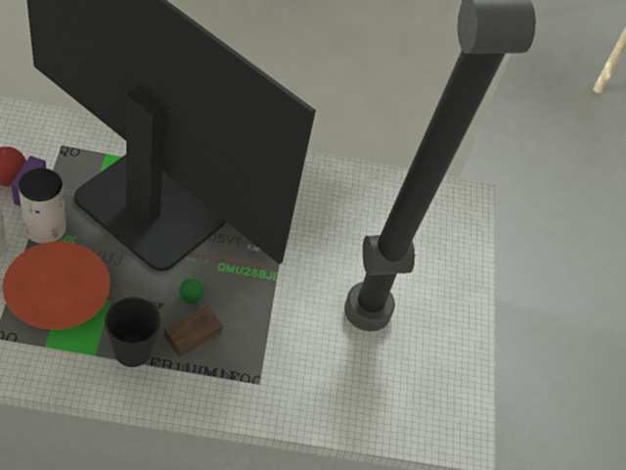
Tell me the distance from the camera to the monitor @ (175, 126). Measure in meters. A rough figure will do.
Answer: 1.5 metres.
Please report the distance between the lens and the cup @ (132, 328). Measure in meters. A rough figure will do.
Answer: 1.6 metres.
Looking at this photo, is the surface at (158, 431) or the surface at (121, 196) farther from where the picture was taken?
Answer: The surface at (158, 431).
